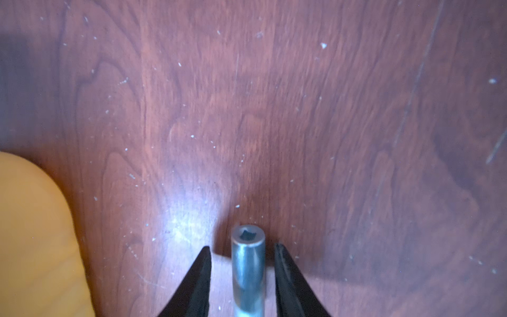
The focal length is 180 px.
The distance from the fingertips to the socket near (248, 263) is 0.013 meters.
